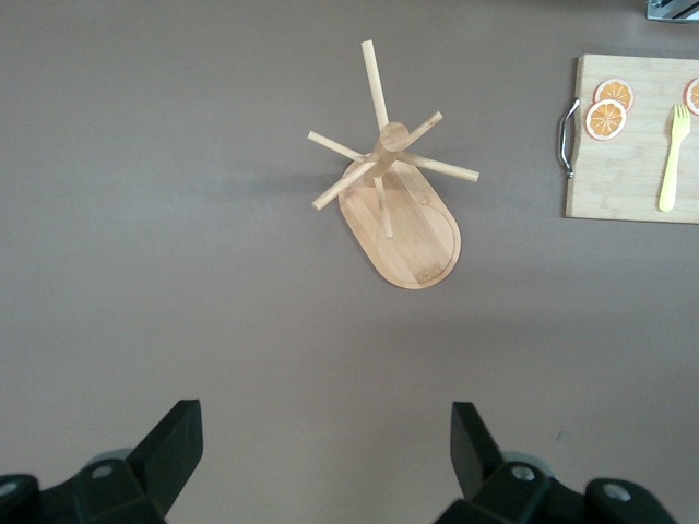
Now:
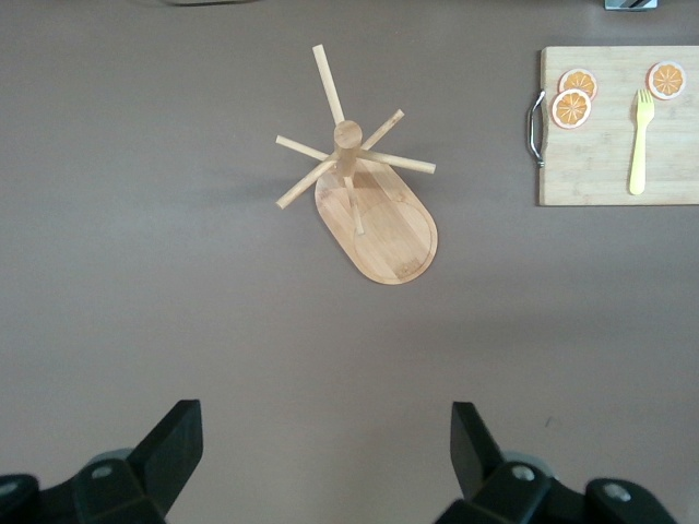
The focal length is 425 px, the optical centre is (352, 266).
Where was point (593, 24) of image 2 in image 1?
[634, 34]
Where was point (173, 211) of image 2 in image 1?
[191, 201]
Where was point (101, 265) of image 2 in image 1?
[114, 253]
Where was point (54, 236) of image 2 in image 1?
[67, 220]
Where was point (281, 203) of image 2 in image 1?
[317, 203]
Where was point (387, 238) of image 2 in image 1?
[409, 241]
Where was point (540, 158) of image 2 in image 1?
[569, 169]
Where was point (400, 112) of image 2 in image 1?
[438, 115]
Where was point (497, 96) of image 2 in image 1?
[530, 102]
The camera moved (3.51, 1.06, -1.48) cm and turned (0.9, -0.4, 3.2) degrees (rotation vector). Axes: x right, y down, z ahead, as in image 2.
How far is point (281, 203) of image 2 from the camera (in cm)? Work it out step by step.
Match in image 1: (317, 203)
Lens distortion: small
Corrected for the turn = (317, 203) rotated by (-0.9, 0.4, -3.2) degrees = (317, 212)
Shift in x = 317 - 281 = 36 px
Pixels from centre = 317 - 352 = -35 px
Depth = (focal length * move right - pixels from centre * move ahead) / shift = (425 * 3.51 - (-35) * (-1.48)) / 36 = (1491.75 - 51.8) / 36 = 1439.95 / 36 = 40.0 cm
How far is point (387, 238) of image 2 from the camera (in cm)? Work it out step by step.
Match in image 1: (409, 241)
Lens distortion: small
Corrected for the turn = (409, 241) rotated by (-0.9, 0.4, -3.2) degrees = (411, 244)
Shift in x = 411 - 387 = 24 px
Pixels from centre = 411 - 352 = 59 px
Depth = (focal length * move right - pixels from centre * move ahead) / shift = (425 * 3.51 - 59 * (-1.48)) / 24 = (1491.75 - (-87.32)) / 24 = 1579.07 / 24 = 65.8 cm
